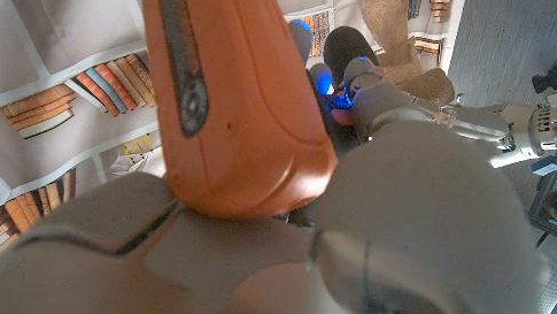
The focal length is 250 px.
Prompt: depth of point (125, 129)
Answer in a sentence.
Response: From the viewpoint of this photo, point (125, 129) is 23.0 in away.

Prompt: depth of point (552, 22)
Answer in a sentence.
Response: From the viewpoint of this photo, point (552, 22) is 52.4 in away.

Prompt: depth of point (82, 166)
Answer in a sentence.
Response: From the viewpoint of this photo, point (82, 166) is 23.3 in away.

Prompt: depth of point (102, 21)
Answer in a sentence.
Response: From the viewpoint of this photo, point (102, 21) is 20.0 in away.

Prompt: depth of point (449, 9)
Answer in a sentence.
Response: From the viewpoint of this photo, point (449, 9) is 37.4 in away.

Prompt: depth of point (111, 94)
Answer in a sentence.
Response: From the viewpoint of this photo, point (111, 94) is 22.2 in away.

